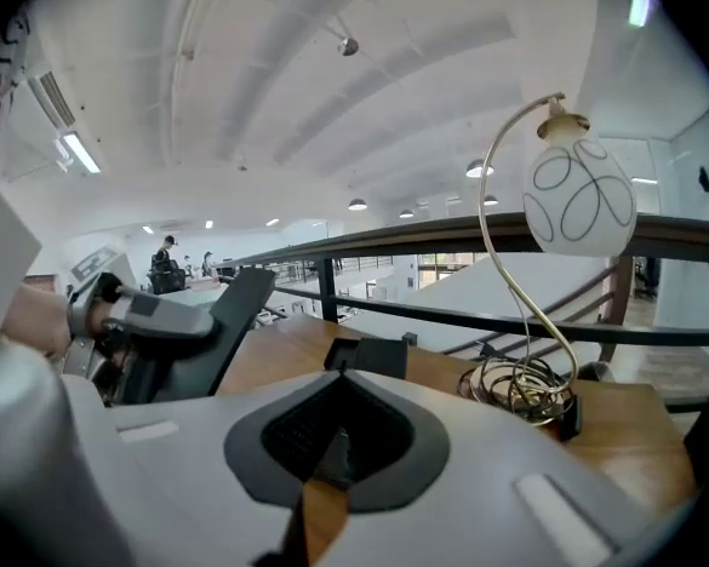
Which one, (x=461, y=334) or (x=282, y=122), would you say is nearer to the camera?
(x=461, y=334)

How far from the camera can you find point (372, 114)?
2.904 metres

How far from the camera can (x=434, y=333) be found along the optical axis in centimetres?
193.9

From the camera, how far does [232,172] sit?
356.5cm

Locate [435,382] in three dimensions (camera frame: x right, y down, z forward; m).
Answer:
(0.154, 0.185, 0.309)

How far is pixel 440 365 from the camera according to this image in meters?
0.358

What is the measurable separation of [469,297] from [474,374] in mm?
1605

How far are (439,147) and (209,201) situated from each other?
580.0 cm

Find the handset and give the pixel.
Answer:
[239,303]

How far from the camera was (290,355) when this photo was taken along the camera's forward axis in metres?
0.433

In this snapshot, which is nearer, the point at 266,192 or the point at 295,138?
the point at 295,138

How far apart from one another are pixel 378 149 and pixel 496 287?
431.2 cm

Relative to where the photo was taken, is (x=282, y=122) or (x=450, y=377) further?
(x=282, y=122)

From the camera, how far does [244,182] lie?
380.5 centimetres

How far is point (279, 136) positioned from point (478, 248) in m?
4.564

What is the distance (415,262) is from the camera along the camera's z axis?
7.041 meters

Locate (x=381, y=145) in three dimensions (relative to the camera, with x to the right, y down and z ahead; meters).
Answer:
(0.698, -3.396, 3.919)

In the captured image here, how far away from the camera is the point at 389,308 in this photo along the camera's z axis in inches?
22.17
